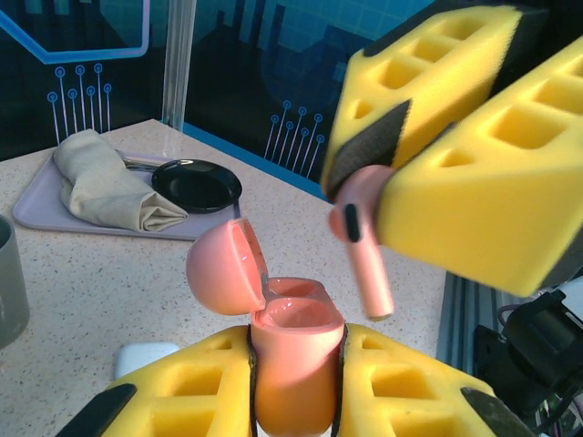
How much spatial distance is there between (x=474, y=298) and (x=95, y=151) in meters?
0.662

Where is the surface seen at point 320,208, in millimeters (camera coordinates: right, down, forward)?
(55, -17, 685)

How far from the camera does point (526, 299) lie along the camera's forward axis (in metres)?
0.611

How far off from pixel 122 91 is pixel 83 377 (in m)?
0.572

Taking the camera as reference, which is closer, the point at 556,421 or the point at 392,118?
the point at 392,118

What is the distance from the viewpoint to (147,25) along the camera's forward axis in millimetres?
688

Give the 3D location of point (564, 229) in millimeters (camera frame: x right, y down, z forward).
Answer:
(48, 2, 62)

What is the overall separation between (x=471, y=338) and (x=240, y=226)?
1.757 feet

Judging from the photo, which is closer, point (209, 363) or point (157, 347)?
point (209, 363)

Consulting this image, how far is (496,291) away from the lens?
24.36 inches

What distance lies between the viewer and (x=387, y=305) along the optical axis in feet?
0.231

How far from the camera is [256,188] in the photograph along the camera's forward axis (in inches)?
26.86

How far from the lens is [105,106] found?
2.250ft

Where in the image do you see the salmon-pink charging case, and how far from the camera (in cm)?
[293,364], 7.1 cm

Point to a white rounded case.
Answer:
(146,357)

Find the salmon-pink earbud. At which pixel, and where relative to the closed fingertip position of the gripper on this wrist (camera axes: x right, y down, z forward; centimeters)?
(364, 246), offset (1.3, -2.9, -2.3)

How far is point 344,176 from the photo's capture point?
0.257 feet

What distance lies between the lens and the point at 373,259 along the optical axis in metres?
0.071

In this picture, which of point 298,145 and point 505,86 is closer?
point 505,86

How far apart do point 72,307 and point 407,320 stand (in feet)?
1.395
